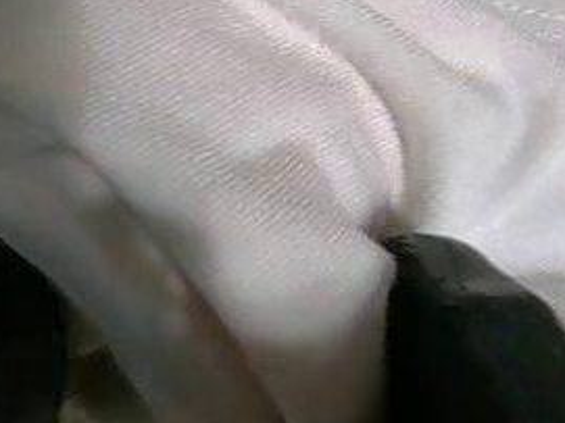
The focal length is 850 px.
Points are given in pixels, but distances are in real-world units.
how far between point (36, 328) and point (115, 338)
No need to be exact.

9 millimeters

how far between point (367, 369) and point (242, 294)
No need to be exact.

16 millimeters

how far between point (1, 48) and point (174, 276)
No need to be exact.

25 millimeters

How do point (501, 90) and point (174, 276) compare, which is closer to the camera?

point (174, 276)

Estimate the distance between the camera and point (36, 328). No need to be exact.

67 millimeters

